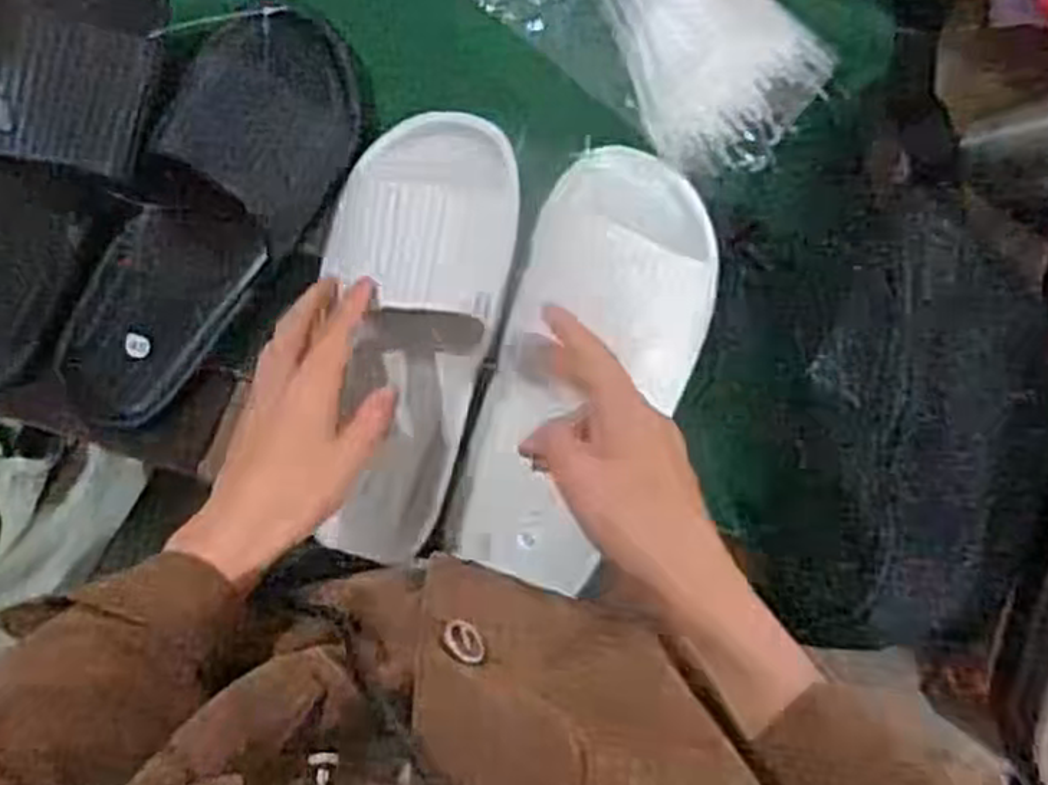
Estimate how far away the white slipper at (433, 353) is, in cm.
58.7
